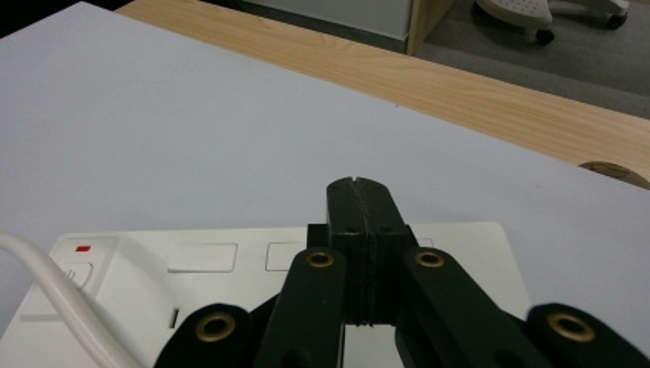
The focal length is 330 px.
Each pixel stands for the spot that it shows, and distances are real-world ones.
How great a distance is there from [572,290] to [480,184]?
6.9cm

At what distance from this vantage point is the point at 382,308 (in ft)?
0.264

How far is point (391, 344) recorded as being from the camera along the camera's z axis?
0.123 metres

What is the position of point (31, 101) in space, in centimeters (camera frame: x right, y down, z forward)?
(-24.3, -6.9, 27.5)

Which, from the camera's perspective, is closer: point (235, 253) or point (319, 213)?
point (235, 253)

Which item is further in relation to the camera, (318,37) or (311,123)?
(318,37)

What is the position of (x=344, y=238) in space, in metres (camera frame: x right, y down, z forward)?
(0.005, 0.013, 0.079)

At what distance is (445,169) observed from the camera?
20.5 cm

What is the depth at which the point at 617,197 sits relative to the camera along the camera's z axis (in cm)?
18.6

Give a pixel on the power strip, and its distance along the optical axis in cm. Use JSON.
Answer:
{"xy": [190, 266], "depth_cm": 14.7}

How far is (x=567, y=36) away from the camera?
1.395 meters

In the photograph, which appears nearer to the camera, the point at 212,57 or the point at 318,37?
the point at 212,57

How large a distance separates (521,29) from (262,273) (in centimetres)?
173.1

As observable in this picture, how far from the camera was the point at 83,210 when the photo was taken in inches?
7.93

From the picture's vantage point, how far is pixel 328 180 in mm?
205

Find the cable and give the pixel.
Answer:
(48, 269)

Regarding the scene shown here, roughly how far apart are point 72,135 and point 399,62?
0.280 meters

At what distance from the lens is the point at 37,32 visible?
349mm

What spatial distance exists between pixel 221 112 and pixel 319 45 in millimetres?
148
